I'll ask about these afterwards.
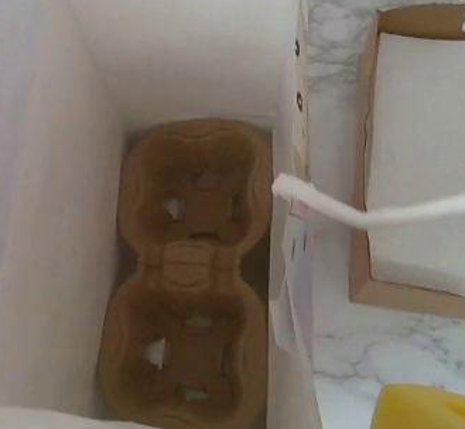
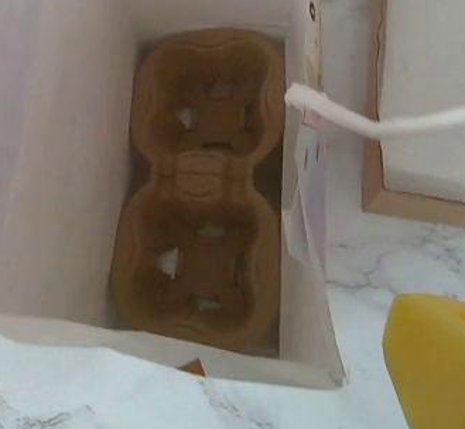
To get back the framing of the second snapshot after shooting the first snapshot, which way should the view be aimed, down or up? down
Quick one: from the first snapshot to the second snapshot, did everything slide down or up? up
